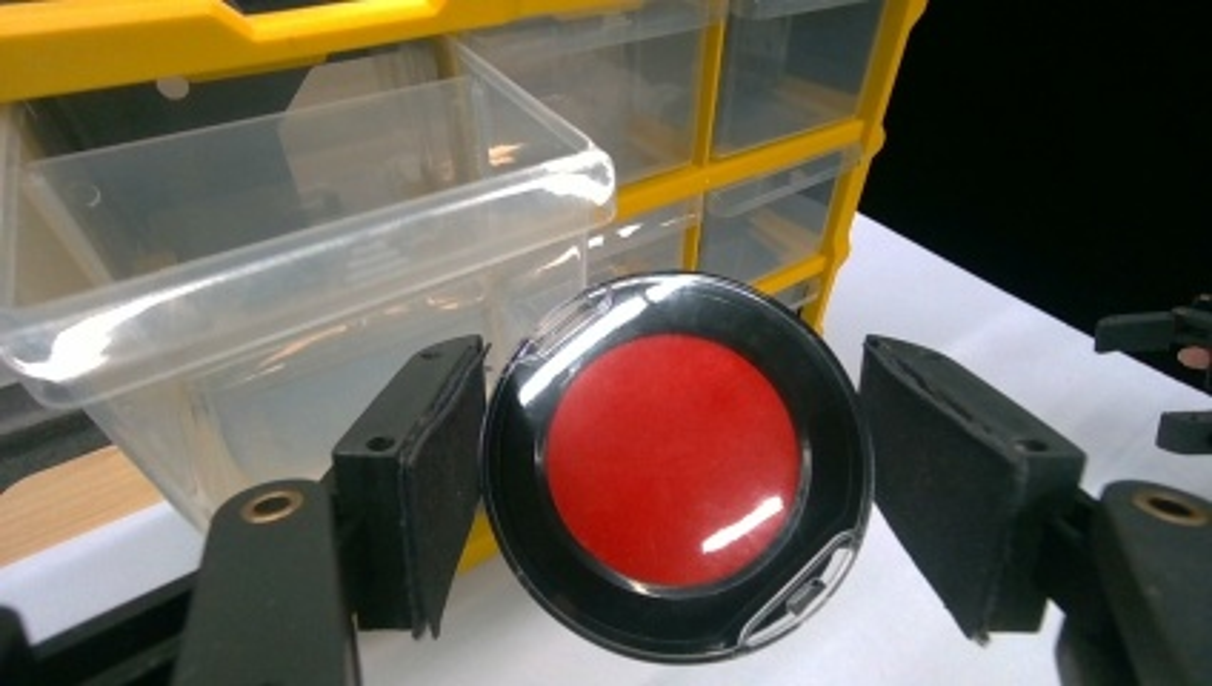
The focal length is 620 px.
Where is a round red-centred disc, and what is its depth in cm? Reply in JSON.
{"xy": [676, 458], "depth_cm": 8.3}
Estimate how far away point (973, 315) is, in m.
0.568
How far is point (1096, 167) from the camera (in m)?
0.889
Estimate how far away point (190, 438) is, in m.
0.155
